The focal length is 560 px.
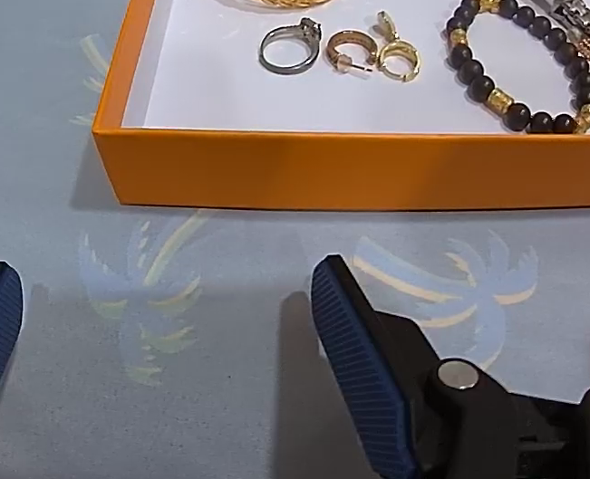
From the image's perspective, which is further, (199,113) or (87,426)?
(199,113)

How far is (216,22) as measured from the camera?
0.633 feet

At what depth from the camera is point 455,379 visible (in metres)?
0.085

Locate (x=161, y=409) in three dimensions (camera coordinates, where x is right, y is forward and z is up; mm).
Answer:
(-29, 124, -41)

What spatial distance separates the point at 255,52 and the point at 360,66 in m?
0.038

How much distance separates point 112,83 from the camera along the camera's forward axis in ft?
0.445

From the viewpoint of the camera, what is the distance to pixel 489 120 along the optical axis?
0.562ft

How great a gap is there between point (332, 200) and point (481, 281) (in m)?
0.046

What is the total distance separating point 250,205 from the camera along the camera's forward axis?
14.9 centimetres

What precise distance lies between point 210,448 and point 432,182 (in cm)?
8.3

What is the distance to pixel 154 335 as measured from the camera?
0.437 feet

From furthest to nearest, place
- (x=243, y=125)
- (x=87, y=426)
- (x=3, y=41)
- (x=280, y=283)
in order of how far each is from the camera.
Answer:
(x=3, y=41) > (x=243, y=125) > (x=280, y=283) > (x=87, y=426)

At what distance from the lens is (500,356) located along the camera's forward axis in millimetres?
133

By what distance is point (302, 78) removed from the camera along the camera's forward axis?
0.588 feet

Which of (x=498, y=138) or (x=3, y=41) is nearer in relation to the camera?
(x=498, y=138)

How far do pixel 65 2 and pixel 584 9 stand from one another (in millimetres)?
217

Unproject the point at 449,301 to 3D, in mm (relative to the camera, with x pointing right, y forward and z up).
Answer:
(40, 141, -17)

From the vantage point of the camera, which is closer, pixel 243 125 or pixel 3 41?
pixel 243 125

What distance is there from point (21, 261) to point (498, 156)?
128 millimetres

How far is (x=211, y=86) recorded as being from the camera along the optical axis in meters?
0.176

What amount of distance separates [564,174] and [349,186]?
6.0cm

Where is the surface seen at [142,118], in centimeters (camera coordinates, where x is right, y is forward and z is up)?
(-4.7, 16.4, 3.7)

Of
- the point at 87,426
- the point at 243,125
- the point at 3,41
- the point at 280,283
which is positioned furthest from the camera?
the point at 3,41
